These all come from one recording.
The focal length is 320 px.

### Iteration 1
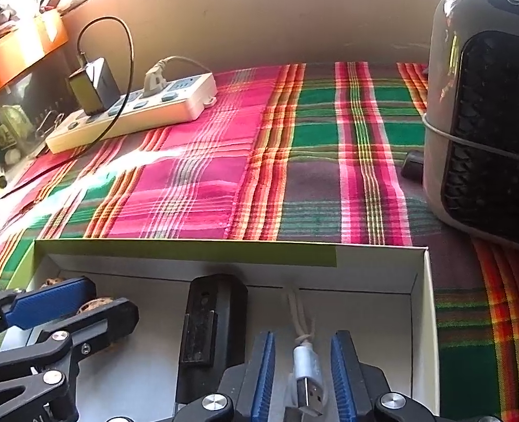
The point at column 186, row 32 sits 452mm from the camera.
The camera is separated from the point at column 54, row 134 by 388mm.

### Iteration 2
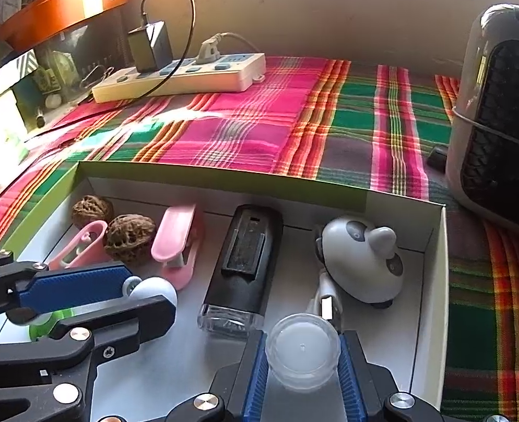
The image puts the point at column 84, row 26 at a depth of 449mm.
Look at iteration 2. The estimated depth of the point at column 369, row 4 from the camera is 386mm.
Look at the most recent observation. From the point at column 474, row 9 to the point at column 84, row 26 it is 623mm.
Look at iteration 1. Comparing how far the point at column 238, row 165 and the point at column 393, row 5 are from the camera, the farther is the point at column 393, row 5.
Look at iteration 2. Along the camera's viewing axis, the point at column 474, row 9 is 313mm out.
